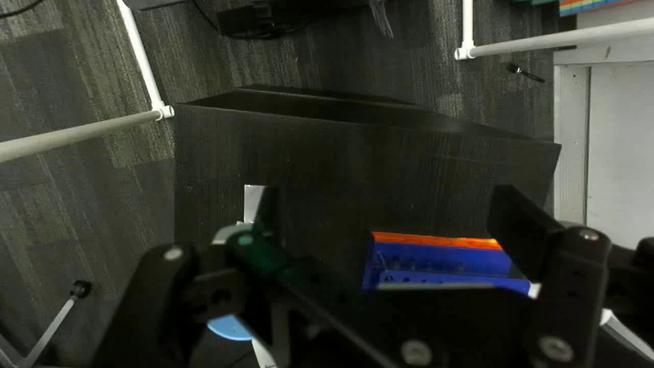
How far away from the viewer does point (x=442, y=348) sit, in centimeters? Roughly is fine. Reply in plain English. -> The z-distance from the camera to point (x=442, y=348) is 7cm.
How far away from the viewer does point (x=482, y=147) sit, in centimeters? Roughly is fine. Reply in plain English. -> The z-distance from the camera to point (x=482, y=147) is 50cm.
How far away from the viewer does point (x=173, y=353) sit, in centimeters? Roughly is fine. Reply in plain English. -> The z-distance from the camera to point (x=173, y=353) is 7cm.
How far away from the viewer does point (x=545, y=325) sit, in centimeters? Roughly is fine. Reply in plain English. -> The z-distance from the camera to point (x=545, y=325) is 7cm.
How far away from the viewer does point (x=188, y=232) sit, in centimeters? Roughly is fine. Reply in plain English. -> The z-distance from the camera to point (x=188, y=232) is 49cm.
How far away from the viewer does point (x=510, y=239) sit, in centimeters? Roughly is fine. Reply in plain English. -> The z-distance from the camera to point (x=510, y=239) is 14cm.
